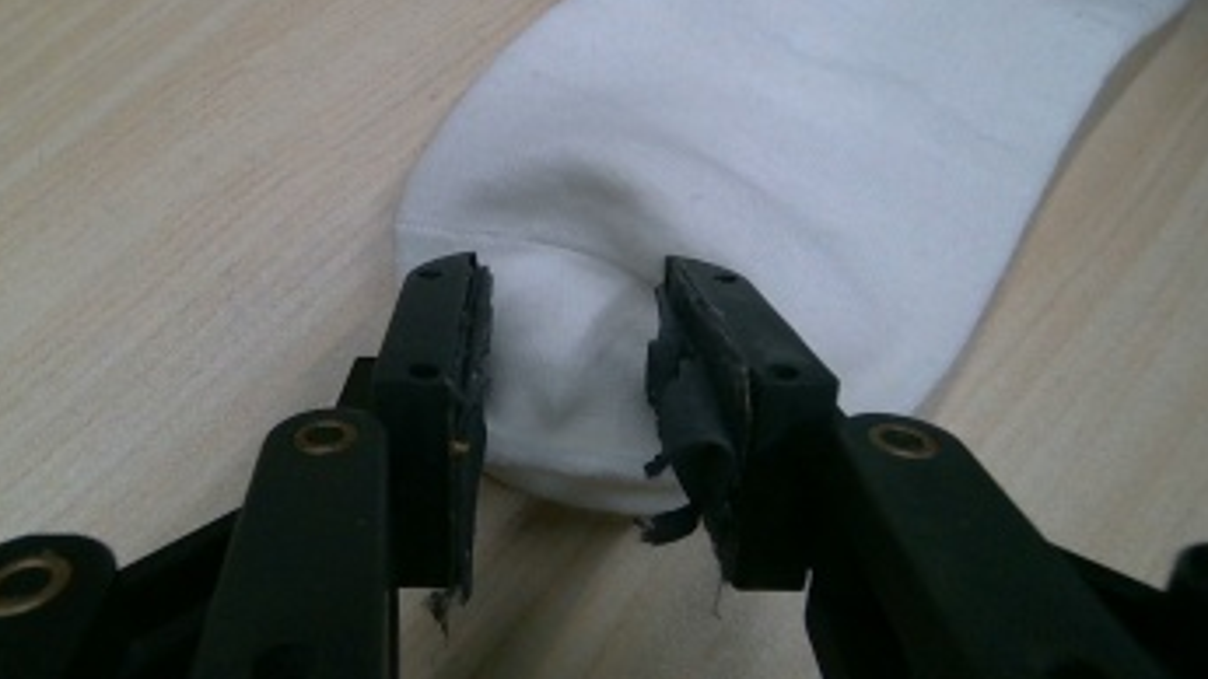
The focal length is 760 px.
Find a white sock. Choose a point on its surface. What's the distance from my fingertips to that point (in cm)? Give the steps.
Where the fingertips would meet: pixel (572, 334), depth ≈ 11.4 cm
White sock: pixel (789, 106), depth ≈ 12.4 cm
Ahead = object depth - fingertip depth = 12.4 - 11.4 = 1.0 cm
Right of the fingertips ≈ 3.6 cm
Down from the fingertips ≈ -3.7 cm
Straight-line distance = √(ahead² + right² + down²) = √(1.0² + 3.6² + (-3.7)²) = 5.3 cm
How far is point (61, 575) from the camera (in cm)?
5.7
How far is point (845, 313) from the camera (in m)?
0.104
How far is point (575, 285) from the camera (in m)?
0.102
